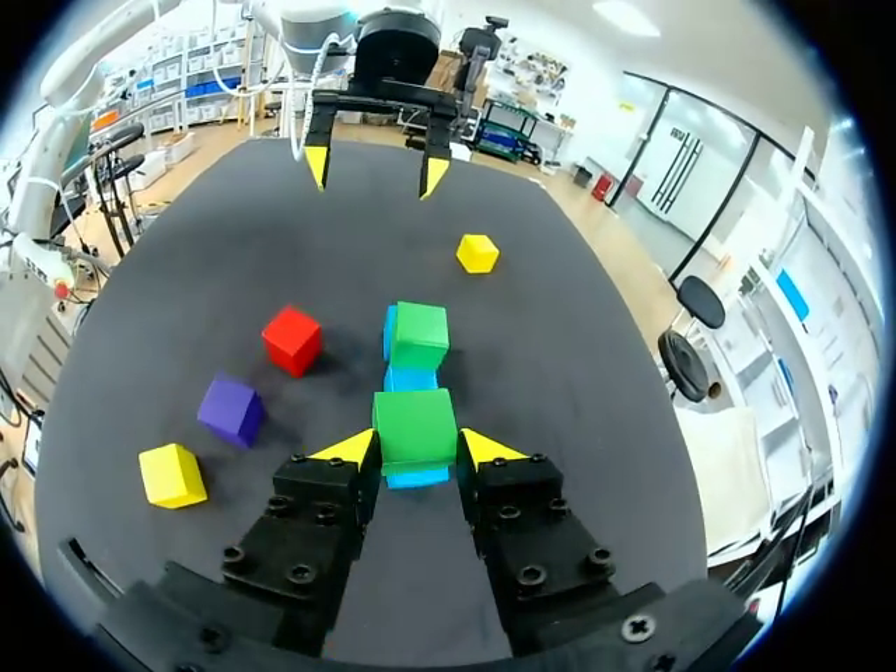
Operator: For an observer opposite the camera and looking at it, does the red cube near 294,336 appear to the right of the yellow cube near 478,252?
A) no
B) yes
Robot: B
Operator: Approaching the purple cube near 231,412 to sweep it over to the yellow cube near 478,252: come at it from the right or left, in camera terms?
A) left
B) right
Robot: A
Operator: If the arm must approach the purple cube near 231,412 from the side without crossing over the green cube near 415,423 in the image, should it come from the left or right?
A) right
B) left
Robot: B
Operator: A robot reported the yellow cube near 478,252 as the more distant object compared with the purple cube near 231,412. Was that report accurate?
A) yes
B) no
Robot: A
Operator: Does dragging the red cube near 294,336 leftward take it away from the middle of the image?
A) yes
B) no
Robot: A
